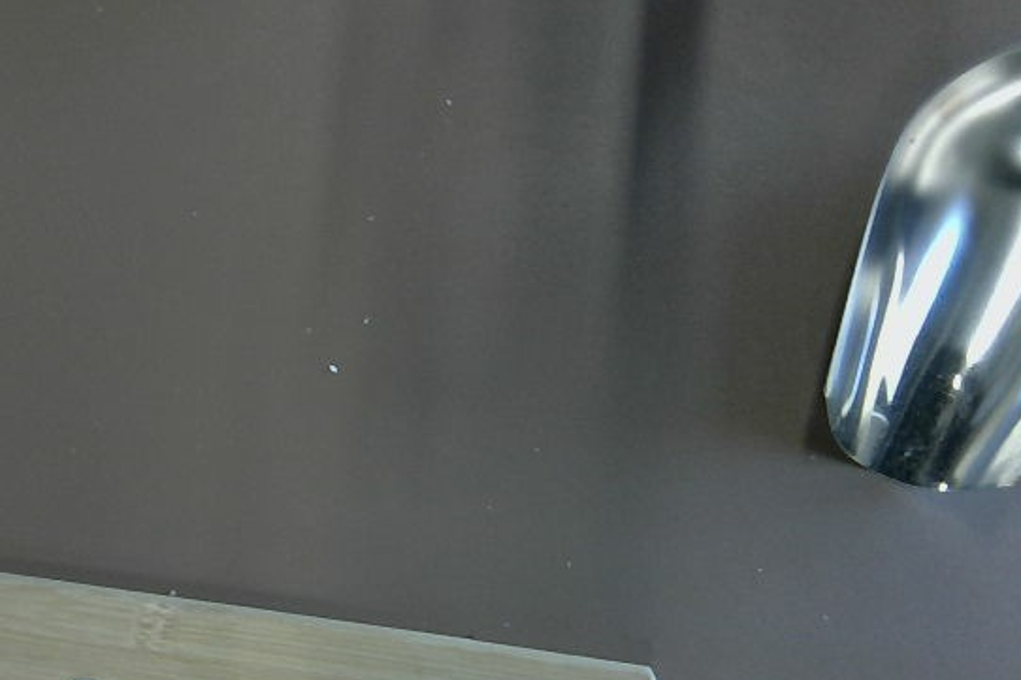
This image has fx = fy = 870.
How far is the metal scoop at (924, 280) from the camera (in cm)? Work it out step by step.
Physical span ~ 12.6 cm
Opposite edges: (924, 106), (924, 485)
Span in the image = 485 - 106 = 379 px
Depth = focal length * physical span / span in the image = 870 * 12.6 / 379 = 28.9 cm
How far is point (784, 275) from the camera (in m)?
0.33
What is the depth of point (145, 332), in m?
0.37
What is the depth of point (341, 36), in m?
0.37
